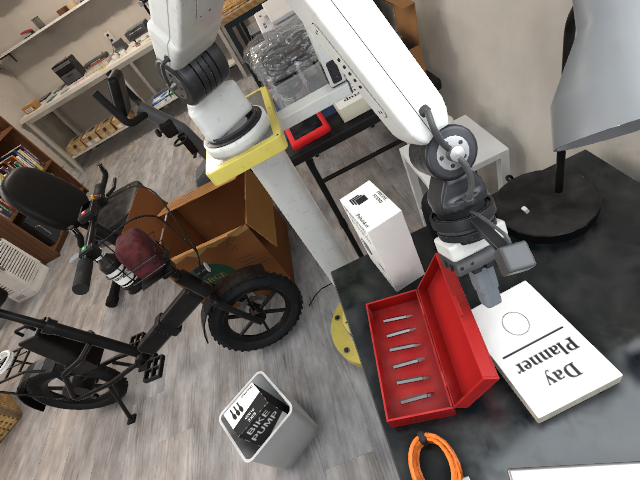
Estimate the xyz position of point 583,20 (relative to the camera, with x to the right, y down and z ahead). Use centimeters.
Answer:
(22.6, -18.8, 30.8)

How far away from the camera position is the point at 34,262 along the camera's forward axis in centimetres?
298.8

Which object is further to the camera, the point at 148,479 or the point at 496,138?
the point at 148,479

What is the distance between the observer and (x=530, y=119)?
2.784 ft

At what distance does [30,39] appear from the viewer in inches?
156.43

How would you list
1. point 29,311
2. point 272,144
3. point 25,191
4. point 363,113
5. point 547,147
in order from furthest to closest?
point 29,311 → point 25,191 → point 363,113 → point 547,147 → point 272,144

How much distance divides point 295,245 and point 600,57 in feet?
5.726

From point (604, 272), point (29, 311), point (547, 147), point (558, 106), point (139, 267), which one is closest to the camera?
point (558, 106)

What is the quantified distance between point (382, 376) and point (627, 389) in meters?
0.296

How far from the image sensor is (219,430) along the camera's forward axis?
1465 millimetres

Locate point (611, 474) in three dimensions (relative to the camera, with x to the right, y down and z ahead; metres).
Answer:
(0.307, 0.247, 0.377)

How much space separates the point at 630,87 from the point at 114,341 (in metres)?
1.703

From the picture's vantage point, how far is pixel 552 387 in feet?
1.437

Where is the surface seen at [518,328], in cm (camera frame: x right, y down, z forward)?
(27.5, 12.2, 49.6)

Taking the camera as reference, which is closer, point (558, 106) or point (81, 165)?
point (558, 106)

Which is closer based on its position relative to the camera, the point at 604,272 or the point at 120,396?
the point at 604,272

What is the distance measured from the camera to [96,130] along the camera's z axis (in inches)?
164.38

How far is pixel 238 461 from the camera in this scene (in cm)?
135.2

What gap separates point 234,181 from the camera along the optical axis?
187.1 cm

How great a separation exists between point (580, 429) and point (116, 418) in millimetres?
1943

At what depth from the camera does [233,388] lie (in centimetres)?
156.4

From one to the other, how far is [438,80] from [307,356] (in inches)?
45.03

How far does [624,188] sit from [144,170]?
383.5 centimetres
